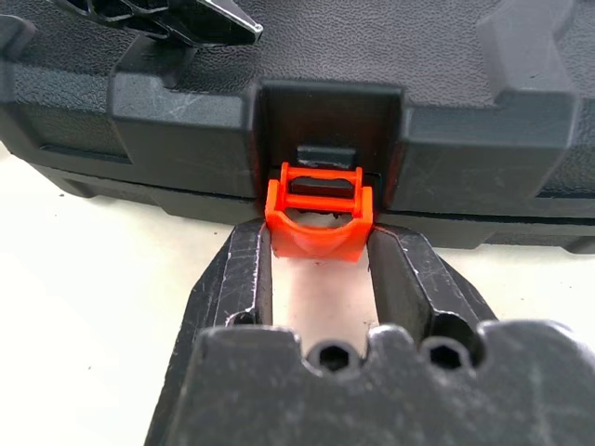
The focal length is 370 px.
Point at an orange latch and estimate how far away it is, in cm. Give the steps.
Location: (294, 241)
Edge pixels: (265, 208), (372, 215)
Size in the image = √((372 - 265)² + (215 - 208)²) = 107 px
True size ≈ 2.7 cm
Distance = focal length × true size / size in the image = 370 × 2.7 / 107 = 9.3 cm
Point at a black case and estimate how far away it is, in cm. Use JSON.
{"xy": [459, 101], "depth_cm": 8.3}
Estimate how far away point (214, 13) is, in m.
0.086
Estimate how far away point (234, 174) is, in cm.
9.8
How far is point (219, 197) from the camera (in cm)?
10.9
